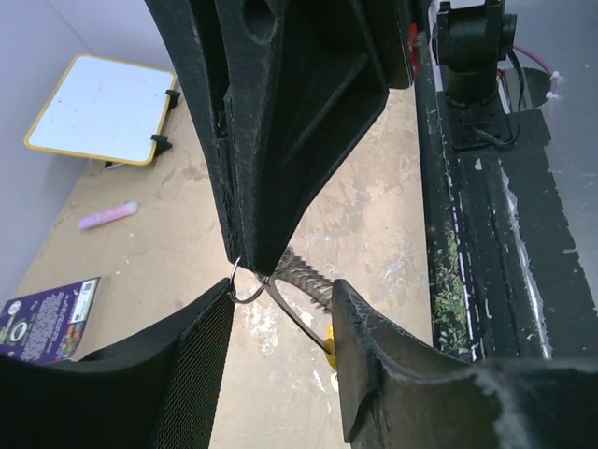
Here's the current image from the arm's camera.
[request] Determine the distance from the surface at [343, 110] to the surface at [212, 361].
[reply] 9.5cm
[request] What's the camera's distance to the surface at [212, 361]?
[reply] 11.0cm
[request] Who is nearer to the camera, the surface at [422, 366] or the surface at [343, 110]?
[reply] the surface at [422, 366]
[request] Of the two, the surface at [44, 116] and the surface at [180, 283], which one is farther back?
[reply] the surface at [44, 116]
[request] camera to the surface at [294, 223] distance pls
[reply] 12.7cm
